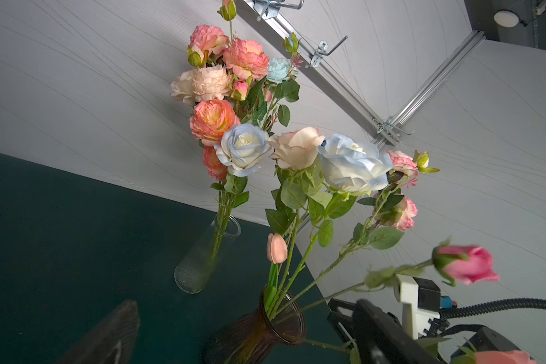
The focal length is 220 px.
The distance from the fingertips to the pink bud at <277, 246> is 26.2 centimeters.
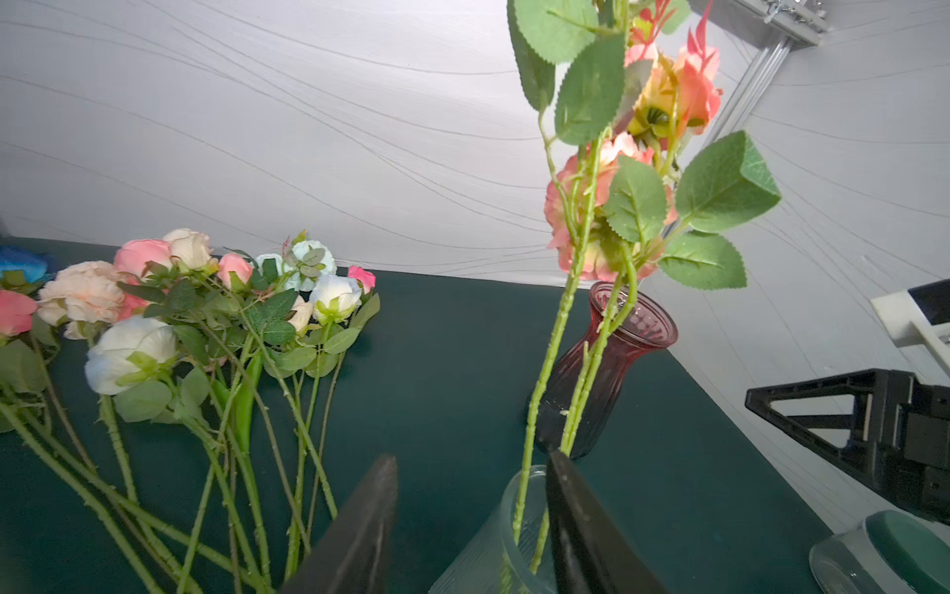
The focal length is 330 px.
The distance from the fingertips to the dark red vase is 33.7 centimeters.
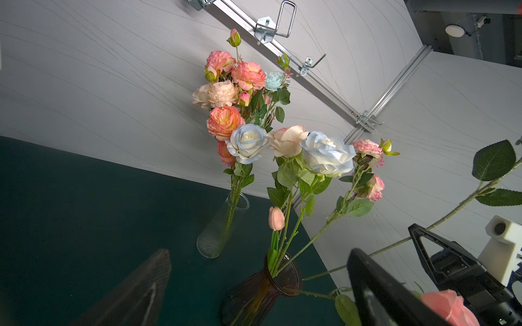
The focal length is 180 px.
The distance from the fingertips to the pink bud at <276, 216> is 28.7 centimeters.
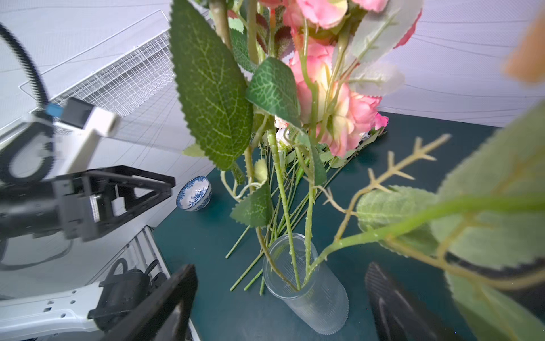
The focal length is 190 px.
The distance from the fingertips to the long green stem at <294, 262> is 13.7 centimeters.
